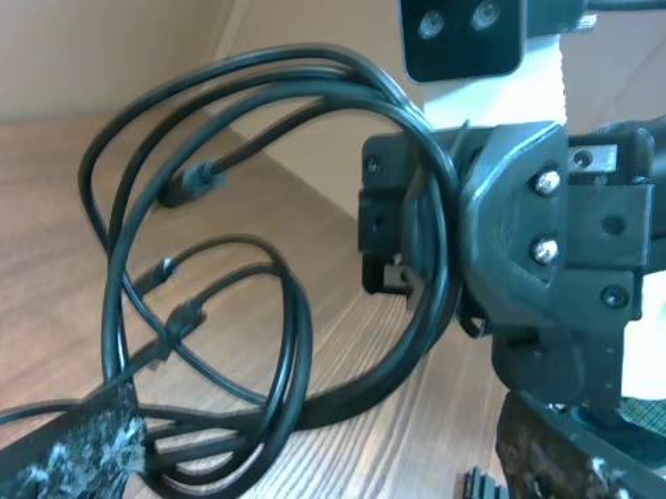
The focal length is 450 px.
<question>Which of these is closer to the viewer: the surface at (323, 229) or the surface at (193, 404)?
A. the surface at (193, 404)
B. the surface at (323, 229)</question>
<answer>A. the surface at (193, 404)</answer>
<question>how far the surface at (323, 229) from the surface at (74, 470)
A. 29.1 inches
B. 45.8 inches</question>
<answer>A. 29.1 inches</answer>
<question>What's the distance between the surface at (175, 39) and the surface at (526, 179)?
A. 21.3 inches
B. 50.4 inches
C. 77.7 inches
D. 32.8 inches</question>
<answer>D. 32.8 inches</answer>
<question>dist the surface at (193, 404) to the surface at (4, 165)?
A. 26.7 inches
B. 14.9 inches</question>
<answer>B. 14.9 inches</answer>
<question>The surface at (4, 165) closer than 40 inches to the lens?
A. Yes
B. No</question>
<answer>A. Yes</answer>
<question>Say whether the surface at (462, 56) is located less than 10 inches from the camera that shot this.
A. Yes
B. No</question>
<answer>A. Yes</answer>
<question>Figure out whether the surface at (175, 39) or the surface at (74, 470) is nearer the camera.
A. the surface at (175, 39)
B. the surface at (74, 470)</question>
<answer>B. the surface at (74, 470)</answer>
